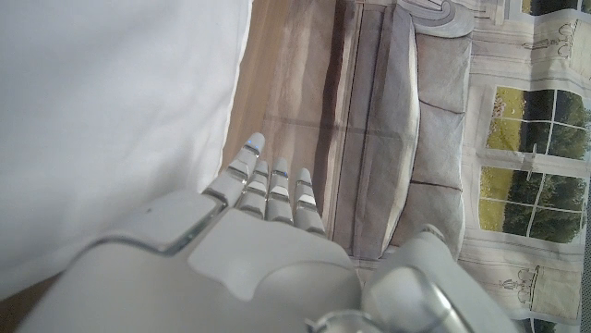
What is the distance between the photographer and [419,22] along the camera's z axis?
522 mm

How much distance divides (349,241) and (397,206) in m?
0.144

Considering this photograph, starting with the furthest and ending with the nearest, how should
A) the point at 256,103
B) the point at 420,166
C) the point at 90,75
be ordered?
the point at 420,166, the point at 256,103, the point at 90,75

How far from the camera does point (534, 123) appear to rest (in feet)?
1.665

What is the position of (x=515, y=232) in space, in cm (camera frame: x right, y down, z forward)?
(55.9, 14.0, 52.9)

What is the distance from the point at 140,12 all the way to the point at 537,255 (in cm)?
85.0

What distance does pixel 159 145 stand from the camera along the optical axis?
0.159 metres

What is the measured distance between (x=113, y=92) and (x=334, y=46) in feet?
1.721

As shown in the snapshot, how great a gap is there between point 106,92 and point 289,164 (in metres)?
0.417

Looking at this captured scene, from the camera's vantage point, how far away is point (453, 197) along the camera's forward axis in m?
0.501

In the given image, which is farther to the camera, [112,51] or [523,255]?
[523,255]

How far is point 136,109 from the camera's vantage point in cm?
13.1

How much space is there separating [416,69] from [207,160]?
53.7cm

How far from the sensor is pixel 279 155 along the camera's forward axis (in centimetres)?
51.9

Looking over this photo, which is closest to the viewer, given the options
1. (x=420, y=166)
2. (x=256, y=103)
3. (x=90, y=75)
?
(x=90, y=75)

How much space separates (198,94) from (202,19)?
2.31 inches

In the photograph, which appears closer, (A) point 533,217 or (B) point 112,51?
(B) point 112,51

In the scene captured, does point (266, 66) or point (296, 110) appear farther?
point (296, 110)

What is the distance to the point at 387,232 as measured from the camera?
1.693ft

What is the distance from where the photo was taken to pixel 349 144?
51.8 cm

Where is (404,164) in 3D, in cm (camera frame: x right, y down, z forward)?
(25.7, -2.2, 50.0)

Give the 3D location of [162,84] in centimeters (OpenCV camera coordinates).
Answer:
(-9.9, -6.0, 14.9)

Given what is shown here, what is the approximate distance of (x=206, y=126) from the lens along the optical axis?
0.228 m
